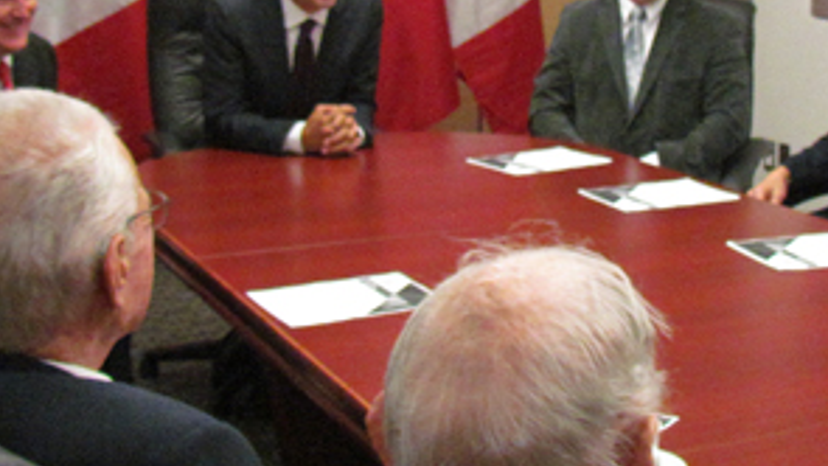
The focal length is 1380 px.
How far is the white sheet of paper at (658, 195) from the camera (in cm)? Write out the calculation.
Endpoints: (578, 191), (739, 198)
Real span ≈ 36.4 cm
Span in pixels = √((739 − 578)² + (198 − 191)²) = 161 px
Distance = focal length × real span ÷ span in pixels = 1380 × 36.4 ÷ 161 = 312.0 cm
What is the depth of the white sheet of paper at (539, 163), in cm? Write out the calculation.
Endpoints: (466, 161), (612, 158)
Real span ≈ 37.6 cm
Span in pixels = √((612 − 466)² + (161 − 158)²) = 146 px
Distance = focal length × real span ÷ span in pixels = 1380 × 37.6 ÷ 146 = 355.4 cm
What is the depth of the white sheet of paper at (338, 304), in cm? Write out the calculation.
Endpoints: (263, 310), (428, 288)
Real span ≈ 28.2 cm
Span in pixels = √((428 − 263)² + (310 − 288)²) = 166 px
Distance = focal length × real span ÷ span in pixels = 1380 × 28.2 ÷ 166 = 234.4 cm
